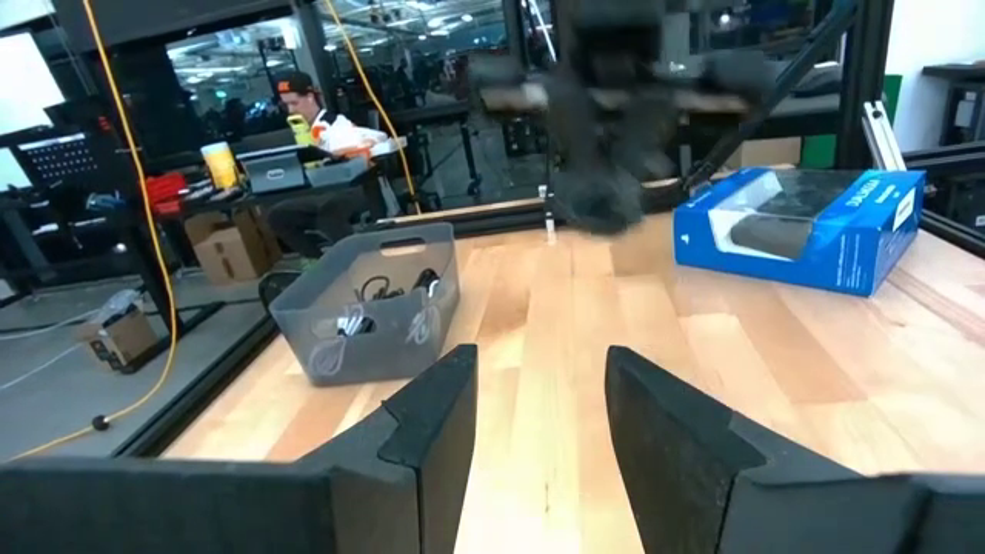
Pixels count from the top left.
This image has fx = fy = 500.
Tell me the sideways distance I'd have to cover to line up with the translucent grey bin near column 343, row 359. Use cm. A rough figure will do. Answer in a sentence.
Seen from the wrist camera, the translucent grey bin is offset from the fingertips by 14 centimetres to the left.
what is distance of the translucent grey bin to the camera
Use cm. A rough figure will do. Answer in a sentence.
In this image, the depth of the translucent grey bin is roughly 43 centimetres.
